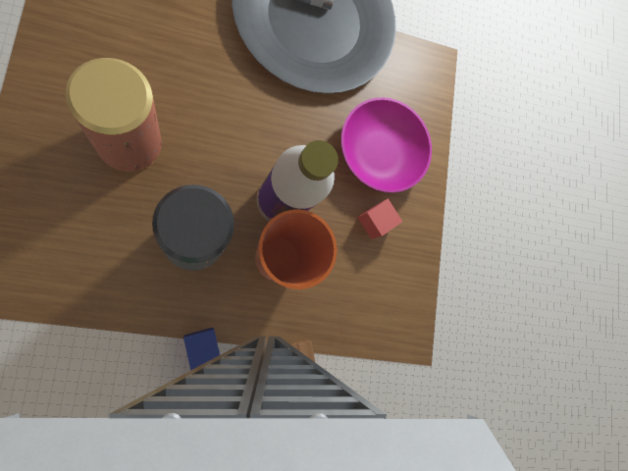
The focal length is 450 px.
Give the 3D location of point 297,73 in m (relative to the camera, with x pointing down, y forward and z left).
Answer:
(-0.192, 0.528, 0.019)

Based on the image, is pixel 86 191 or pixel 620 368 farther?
pixel 620 368

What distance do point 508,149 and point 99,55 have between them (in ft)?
1.708

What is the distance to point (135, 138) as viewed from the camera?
390 mm

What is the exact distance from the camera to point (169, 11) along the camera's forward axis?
0.510m

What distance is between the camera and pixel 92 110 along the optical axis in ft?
1.174

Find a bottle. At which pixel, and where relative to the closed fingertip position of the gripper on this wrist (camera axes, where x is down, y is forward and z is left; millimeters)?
(298, 180), offset (-90, 215, -4)

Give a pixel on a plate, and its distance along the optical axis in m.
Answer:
[318,40], 0.550 m

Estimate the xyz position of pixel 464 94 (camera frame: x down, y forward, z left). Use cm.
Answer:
(-19.0, 60.2, -20.4)

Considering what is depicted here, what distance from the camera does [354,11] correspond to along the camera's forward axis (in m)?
0.569

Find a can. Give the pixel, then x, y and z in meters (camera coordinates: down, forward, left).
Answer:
(192, 226), at (-0.008, 0.367, 0.100)

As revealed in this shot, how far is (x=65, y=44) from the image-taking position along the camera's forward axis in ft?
1.560

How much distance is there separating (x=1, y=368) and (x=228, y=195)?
274 millimetres

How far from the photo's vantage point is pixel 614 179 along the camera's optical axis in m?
0.652

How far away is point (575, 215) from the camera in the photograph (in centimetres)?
62.5

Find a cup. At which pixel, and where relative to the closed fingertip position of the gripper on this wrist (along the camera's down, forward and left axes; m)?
(296, 249), offset (-0.027, 0.345, 0.003)

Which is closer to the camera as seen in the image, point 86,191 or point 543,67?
point 86,191

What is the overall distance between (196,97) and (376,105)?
21.2 centimetres

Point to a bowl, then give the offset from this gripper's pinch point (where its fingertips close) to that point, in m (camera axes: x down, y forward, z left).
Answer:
(387, 144), offset (-0.156, 0.396, -0.108)

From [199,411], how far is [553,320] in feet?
1.966

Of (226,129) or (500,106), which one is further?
(500,106)

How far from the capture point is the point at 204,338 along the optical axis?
443mm

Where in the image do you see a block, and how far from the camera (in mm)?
(380, 219), 510 mm
